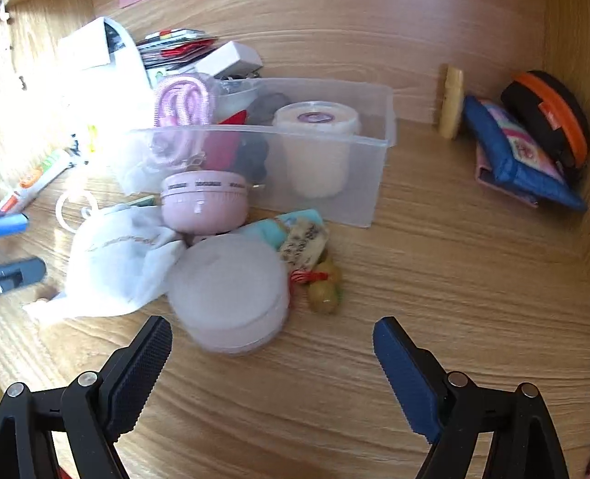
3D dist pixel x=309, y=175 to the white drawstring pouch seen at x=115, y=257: 14 centimetres
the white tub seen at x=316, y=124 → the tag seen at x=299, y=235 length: 8 centimetres
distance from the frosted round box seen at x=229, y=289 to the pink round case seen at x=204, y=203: 6 centimetres
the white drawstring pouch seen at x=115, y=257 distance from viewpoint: 15 centimetres
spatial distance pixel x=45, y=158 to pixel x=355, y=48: 53 centimetres
